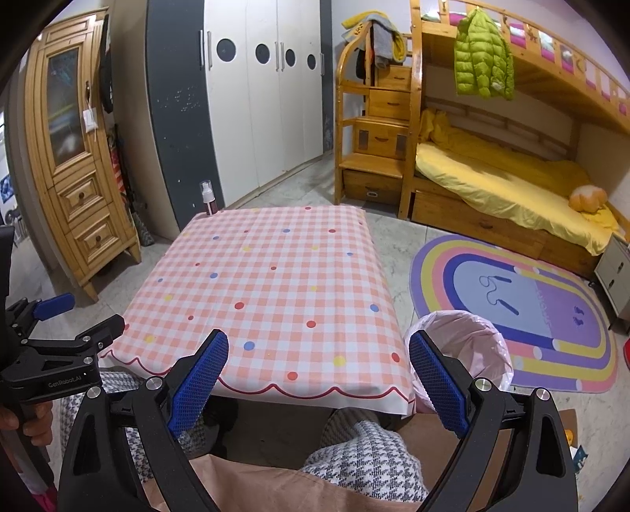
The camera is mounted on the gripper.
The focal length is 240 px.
- If I'm looking through this camera, how far away is the spot at (419, 253), in centimetres? Tell me briefly.
- 115.2 cm, roughly.
- Please determine how far apart the spot at (268, 251) and the spot at (406, 129) are. Answer in centimetres. Tell me briefly.
- roughly 146.4 cm
- Report the depth value at the spot at (251, 403). Answer in centimetres. Tell me briefly.
- Its depth is about 61.8 cm.
- How far would I have to move to get from the spot at (518, 188) to the spot at (251, 403) in a straight line, in centimetres? Tell me briefly.
- Approximately 180.5 cm.
- Tell me how far into the scene the spot at (268, 251) sits, measured from the camera. Answer in centimetres. Tell me briefly.
- I'd say 46.5 cm.
